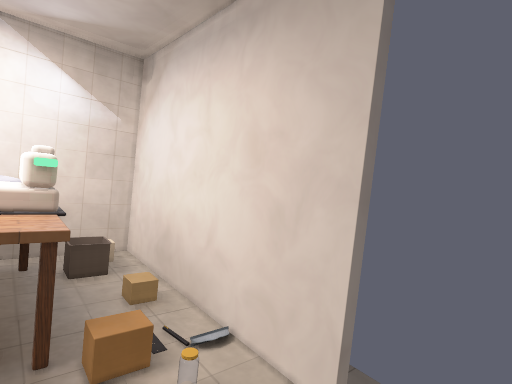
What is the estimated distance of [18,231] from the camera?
4.622ft

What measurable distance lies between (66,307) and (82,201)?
5.173ft

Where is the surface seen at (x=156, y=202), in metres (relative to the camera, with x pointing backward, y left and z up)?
(-3.230, 1.069, -0.113)

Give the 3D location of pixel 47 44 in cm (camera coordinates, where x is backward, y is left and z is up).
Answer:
(-312.8, 216.9, 153.5)

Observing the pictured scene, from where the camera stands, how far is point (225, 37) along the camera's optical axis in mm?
2368

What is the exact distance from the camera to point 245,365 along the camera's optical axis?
1.778 metres

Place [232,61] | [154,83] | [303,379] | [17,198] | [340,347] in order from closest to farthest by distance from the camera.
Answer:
1. [340,347]
2. [303,379]
3. [17,198]
4. [232,61]
5. [154,83]

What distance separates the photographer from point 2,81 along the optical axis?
2.933 metres

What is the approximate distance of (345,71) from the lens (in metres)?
1.512

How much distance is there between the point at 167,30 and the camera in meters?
2.900

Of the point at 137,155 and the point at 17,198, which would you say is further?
the point at 137,155

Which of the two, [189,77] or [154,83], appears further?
[154,83]

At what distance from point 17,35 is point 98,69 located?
0.743 meters

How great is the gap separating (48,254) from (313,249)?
136.4cm

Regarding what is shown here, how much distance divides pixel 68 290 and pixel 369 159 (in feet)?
8.457

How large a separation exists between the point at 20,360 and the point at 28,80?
271.2 centimetres

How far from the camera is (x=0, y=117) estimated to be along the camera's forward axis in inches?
116.20

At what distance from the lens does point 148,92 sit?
141.01 inches

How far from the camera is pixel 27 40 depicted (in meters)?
3.022

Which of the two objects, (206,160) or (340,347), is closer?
(340,347)

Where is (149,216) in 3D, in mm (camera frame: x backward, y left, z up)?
(-3358, 1190, -274)

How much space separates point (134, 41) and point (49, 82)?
98.9 centimetres

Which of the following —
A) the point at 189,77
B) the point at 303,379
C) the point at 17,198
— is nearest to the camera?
the point at 303,379
